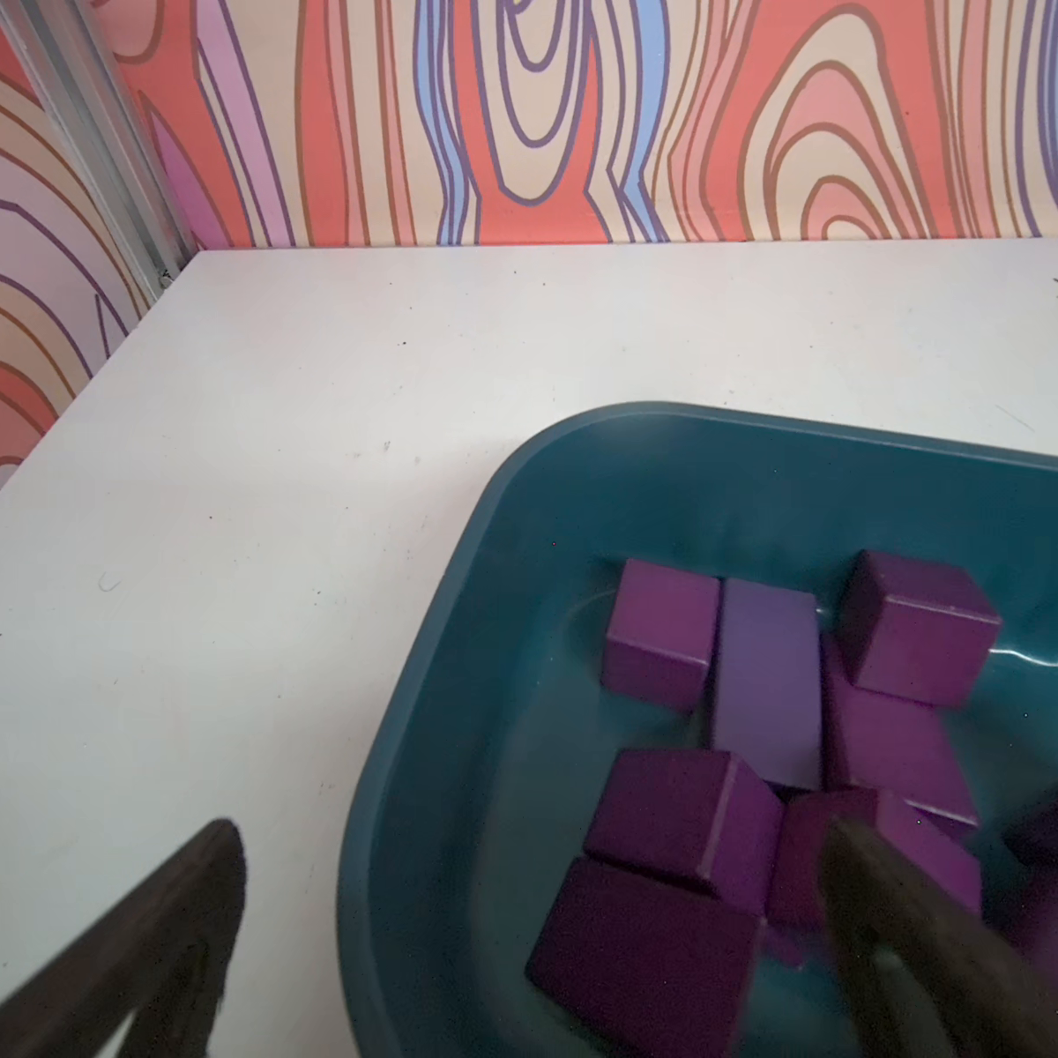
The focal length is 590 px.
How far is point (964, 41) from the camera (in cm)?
33.9
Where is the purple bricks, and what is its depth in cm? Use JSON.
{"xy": [679, 815], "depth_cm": 14.4}
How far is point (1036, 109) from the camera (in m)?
0.358
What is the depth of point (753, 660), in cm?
17.6
